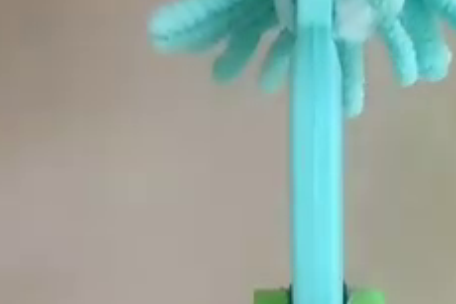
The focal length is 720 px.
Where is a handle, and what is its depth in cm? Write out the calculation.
Position in the image: (316, 263)
Edges: (289, 285), (343, 284)
Apparent size = √((343 − 289)² + (285 − 284)²) = 54 px
True size ≈ 1.0 cm
Depth = focal length × true size / apparent size = 720 × 1.0 / 54 = 13.3 cm
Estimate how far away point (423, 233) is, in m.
0.543
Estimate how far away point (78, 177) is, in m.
0.372
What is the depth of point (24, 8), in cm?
35.5
